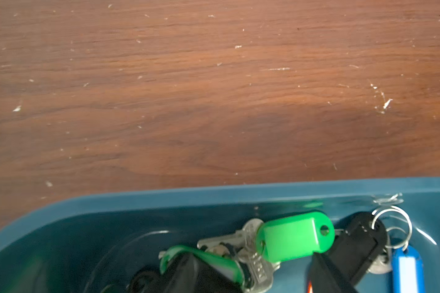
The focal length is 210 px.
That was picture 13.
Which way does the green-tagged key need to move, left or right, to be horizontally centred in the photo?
left
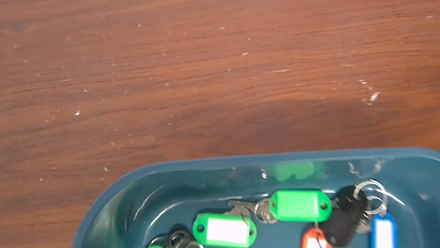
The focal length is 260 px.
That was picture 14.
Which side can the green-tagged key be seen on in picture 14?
right
